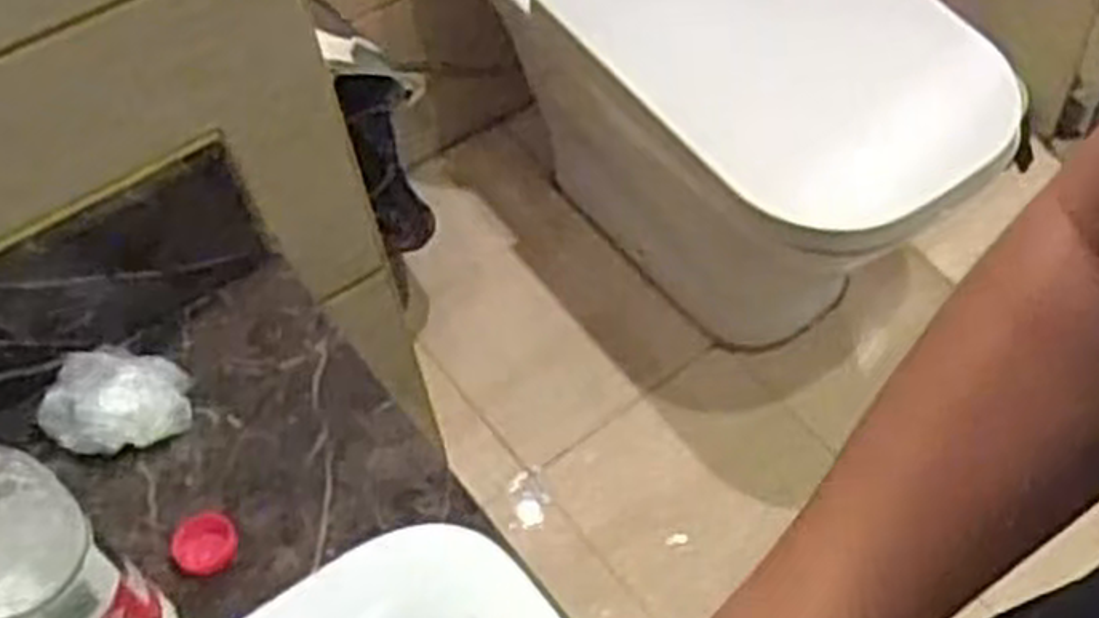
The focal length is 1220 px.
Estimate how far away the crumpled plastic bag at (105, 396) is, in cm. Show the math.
Endpoints: (37, 410), (193, 410)
Real span ≈ 8.9 cm
Span in pixels = 193 - 37 = 156 px
Distance = focal length * real span / span in pixels = 1220 * 8.9 / 156 = 69.6 cm
